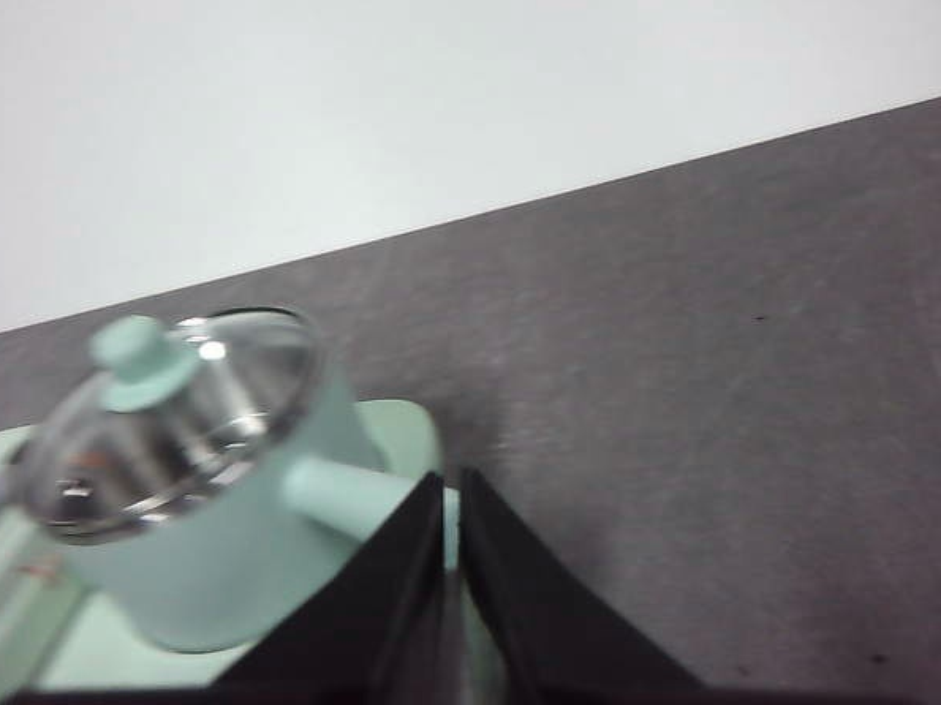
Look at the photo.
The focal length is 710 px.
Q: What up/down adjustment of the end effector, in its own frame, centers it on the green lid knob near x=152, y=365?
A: 2.5 in down.
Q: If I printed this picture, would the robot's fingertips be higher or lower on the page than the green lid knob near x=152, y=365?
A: Lower.
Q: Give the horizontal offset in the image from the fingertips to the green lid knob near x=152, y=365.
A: 5.3 in left.
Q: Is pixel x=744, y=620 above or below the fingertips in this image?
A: Below.
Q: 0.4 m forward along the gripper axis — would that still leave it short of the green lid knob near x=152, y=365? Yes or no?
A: No.
